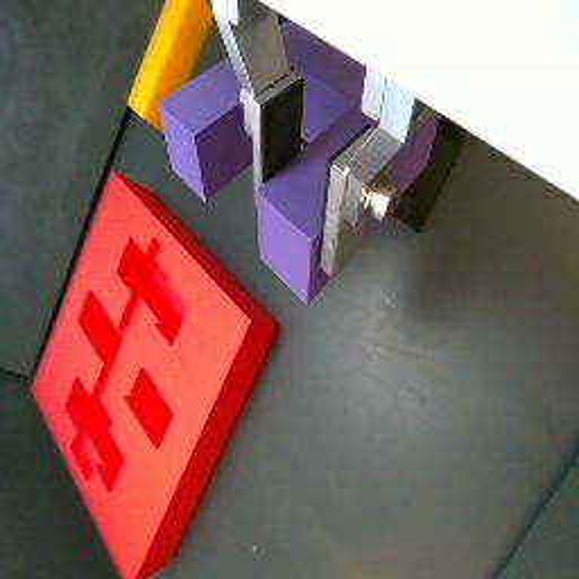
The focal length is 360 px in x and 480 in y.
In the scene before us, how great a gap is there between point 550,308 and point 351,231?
196 millimetres

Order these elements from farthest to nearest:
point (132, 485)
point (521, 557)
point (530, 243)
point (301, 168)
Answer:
point (132, 485), point (530, 243), point (521, 557), point (301, 168)

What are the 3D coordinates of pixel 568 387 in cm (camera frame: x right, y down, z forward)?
(19.2, 4.8, 23.6)

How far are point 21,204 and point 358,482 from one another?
0.49 metres

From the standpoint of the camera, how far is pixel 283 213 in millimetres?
144

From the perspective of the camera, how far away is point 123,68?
45.8 centimetres

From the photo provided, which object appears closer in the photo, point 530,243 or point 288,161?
point 288,161

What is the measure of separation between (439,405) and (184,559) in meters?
0.28

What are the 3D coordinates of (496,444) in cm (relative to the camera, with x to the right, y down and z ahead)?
(15.3, 8.2, 25.2)

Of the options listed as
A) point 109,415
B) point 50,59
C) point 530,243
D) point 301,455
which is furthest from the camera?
point 50,59

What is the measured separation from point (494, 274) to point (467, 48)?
0.24m

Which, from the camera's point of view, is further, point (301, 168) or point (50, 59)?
point (50, 59)

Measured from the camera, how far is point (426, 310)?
0.28 meters

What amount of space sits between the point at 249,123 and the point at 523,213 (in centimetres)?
22.1

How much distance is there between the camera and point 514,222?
0.850 feet

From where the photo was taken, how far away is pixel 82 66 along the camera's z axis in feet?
1.47

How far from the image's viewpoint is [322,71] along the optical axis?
0.657 feet

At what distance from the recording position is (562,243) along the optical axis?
0.24m

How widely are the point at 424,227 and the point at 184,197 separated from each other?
0.878 feet

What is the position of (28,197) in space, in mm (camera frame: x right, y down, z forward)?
(-340, -95, 469)

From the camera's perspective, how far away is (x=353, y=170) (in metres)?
0.11

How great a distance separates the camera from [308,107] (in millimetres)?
196

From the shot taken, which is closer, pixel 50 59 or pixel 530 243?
pixel 530 243
